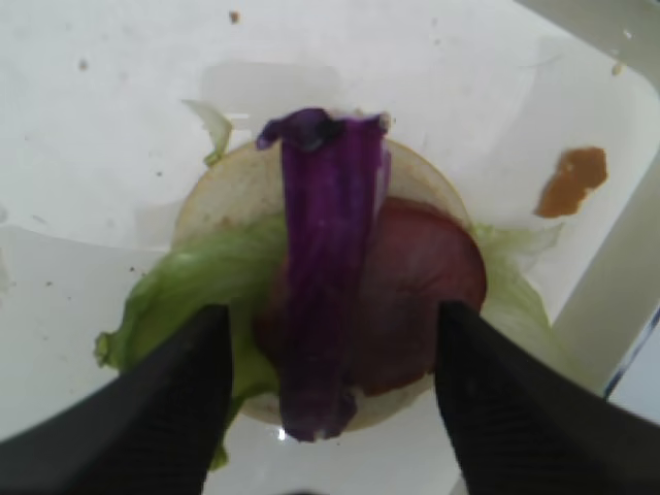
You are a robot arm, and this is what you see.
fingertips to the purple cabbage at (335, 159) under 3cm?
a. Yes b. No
b

